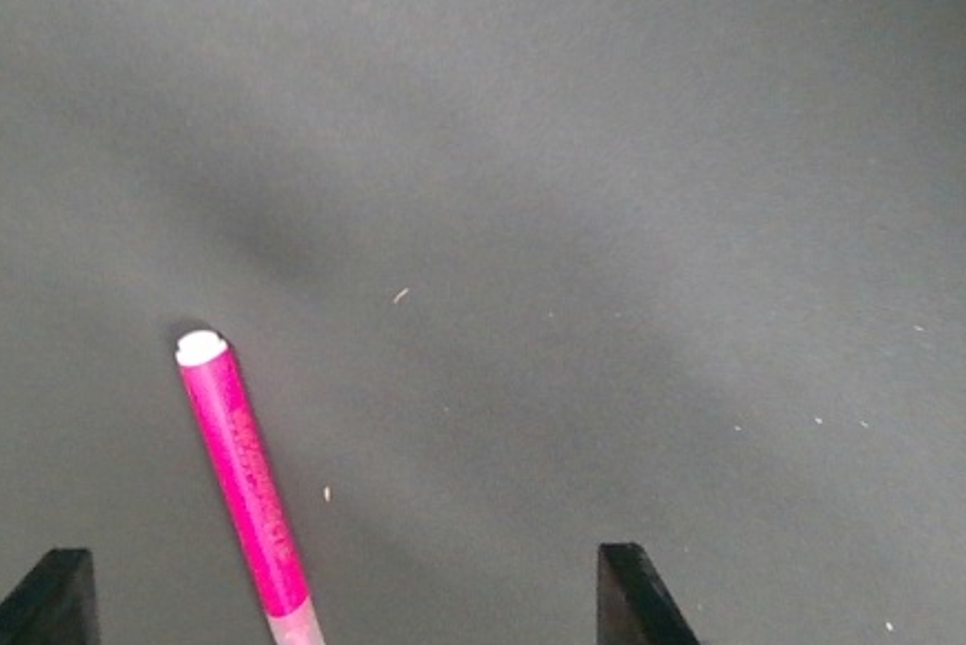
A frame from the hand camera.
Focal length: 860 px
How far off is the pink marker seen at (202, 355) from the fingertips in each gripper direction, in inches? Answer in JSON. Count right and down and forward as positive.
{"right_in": -2, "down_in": -1, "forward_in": 4}
